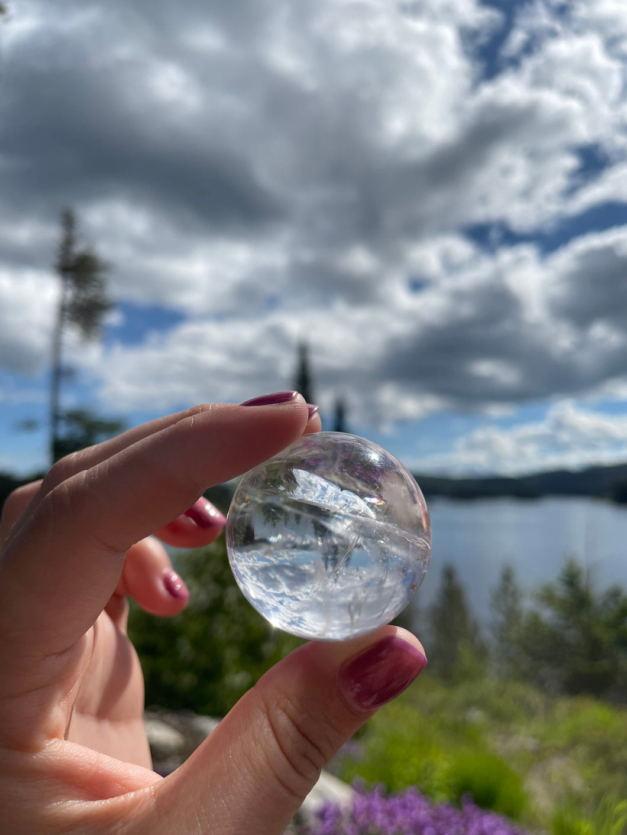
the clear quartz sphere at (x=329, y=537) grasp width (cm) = 3.9
